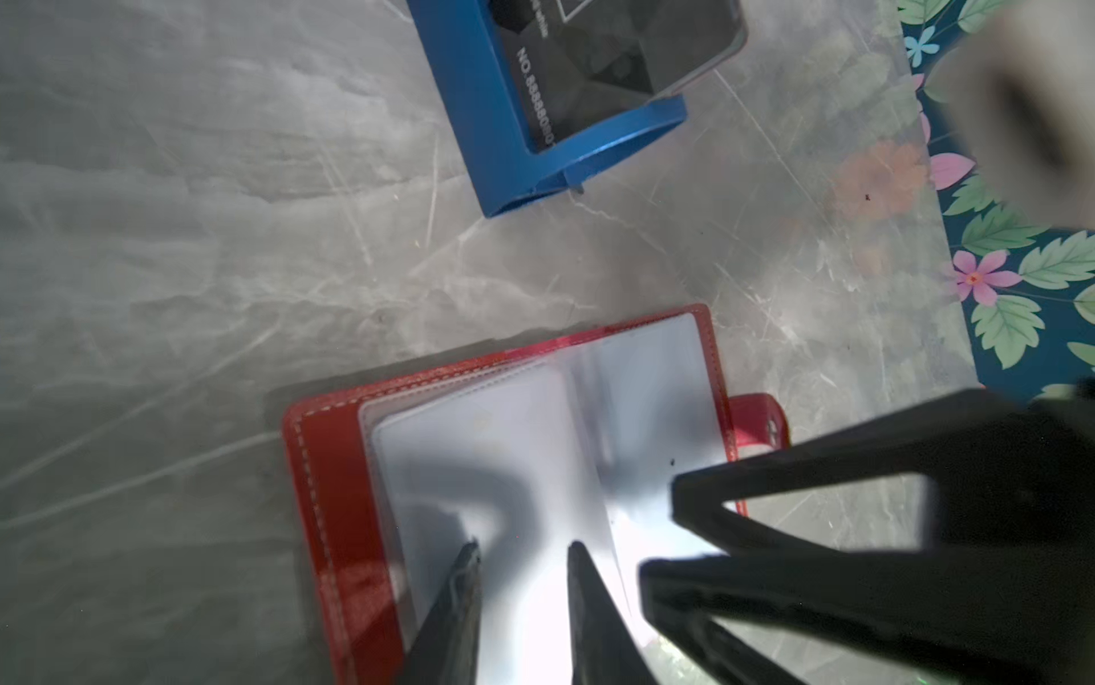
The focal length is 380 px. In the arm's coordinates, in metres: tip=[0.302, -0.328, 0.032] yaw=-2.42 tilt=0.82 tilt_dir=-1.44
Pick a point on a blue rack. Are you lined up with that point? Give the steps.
Blue rack: at (492, 137)
Spot straight below the gripper: (499, 539)
Offset right in the image ~ -0.012 m
Offset up in the image ~ 0.105 m
Image right, in the arm's axes = (cos(yaw), sin(yaw)) = (cos(-2.42), sin(-2.42)) = (-0.751, -0.661)
Image up, in the arm's axes = (-sin(yaw), cos(yaw)) = (0.661, -0.751)
Move = offset right * image right + offset up * image up = -0.012 * (-0.751, -0.661) + 0.105 * (0.661, -0.751) = (0.078, -0.071) m
Goal = tip + move = (0.302, -0.328) + (0.078, -0.071) = (0.380, -0.399) m
Length of the move = sqrt(0.078**2 + (-0.071)**2) = 0.105 m
Lined up (within 0.02 m)? 0.105 >= 0.02, so no
